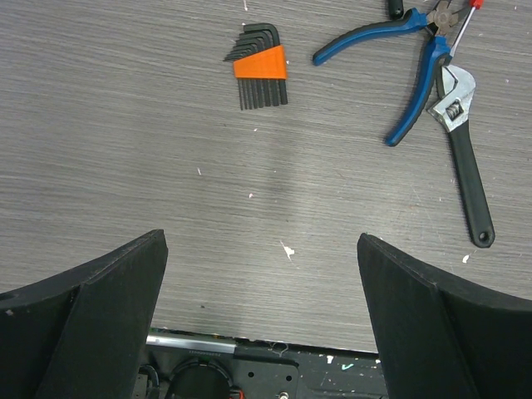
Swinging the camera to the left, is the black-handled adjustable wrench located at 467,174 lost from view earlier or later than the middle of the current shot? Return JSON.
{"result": "earlier"}

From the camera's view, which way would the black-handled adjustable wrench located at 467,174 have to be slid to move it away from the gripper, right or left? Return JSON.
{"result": "right"}

